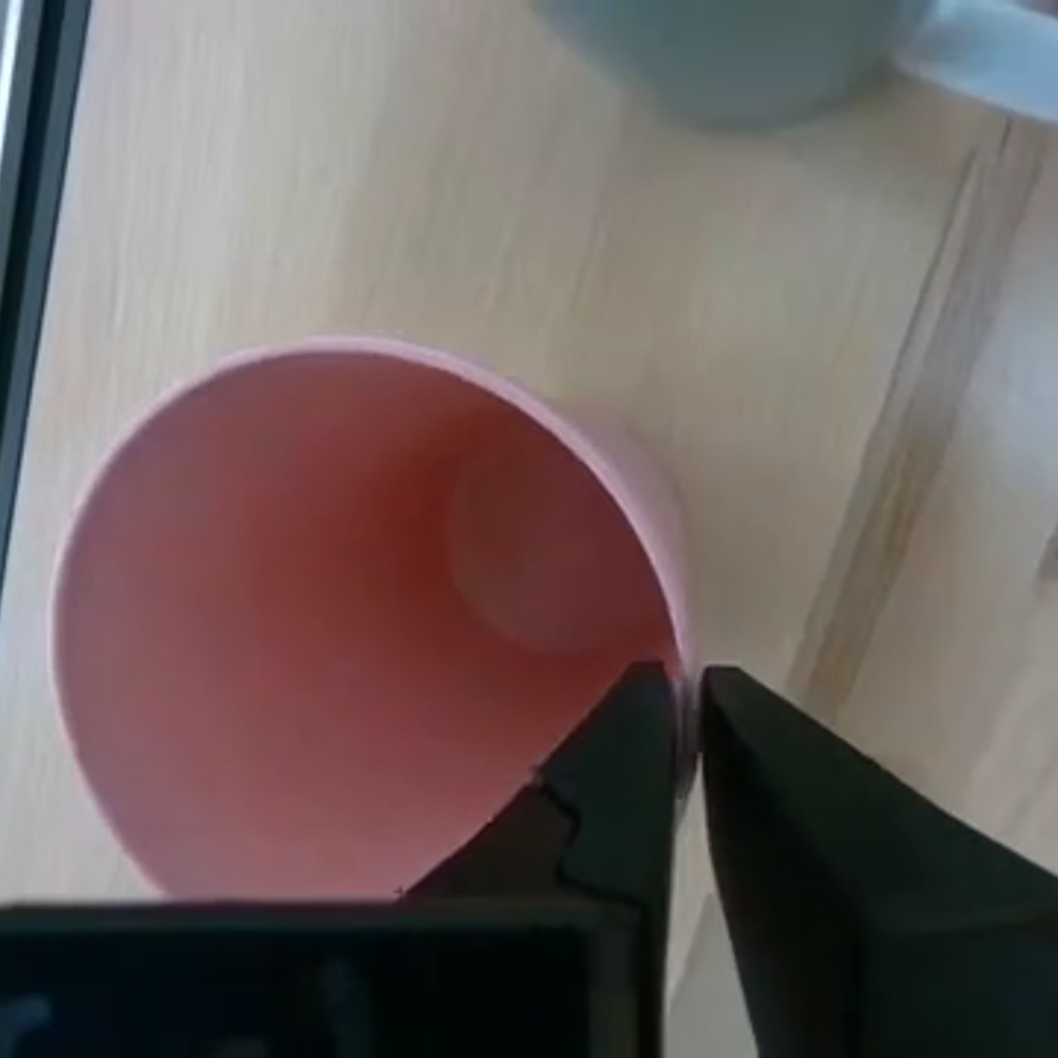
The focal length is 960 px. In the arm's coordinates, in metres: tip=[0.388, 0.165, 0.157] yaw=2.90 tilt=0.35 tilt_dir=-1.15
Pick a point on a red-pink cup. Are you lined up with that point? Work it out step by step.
Red-pink cup: at (371, 615)
Spot straight below the gripper: (756, 574)
Error right in the picture ≈ -0.066 m
Error up in the picture ≈ -0.001 m
Picture right, in the arm's axes = (cos(yaw), sin(yaw)) = (cos(2.90), sin(2.90)) = (-0.971, 0.239)
Picture up, in the arm's axes = (-sin(yaw), cos(yaw)) = (-0.239, -0.971)
Move = error right * picture right + error up * picture up = -0.066 * (-0.971, 0.239) + (-0.001) * (-0.239, -0.971) = (0.064, -0.015) m
Target = tip + move = (0.388, 0.165) + (0.064, -0.015) = (0.452, 0.150) m
Distance to move = sqrt(0.064^2 + (-0.015)^2) = 0.066 m
Lined up (within 0.02 m)? 0.066 >= 0.02, so no
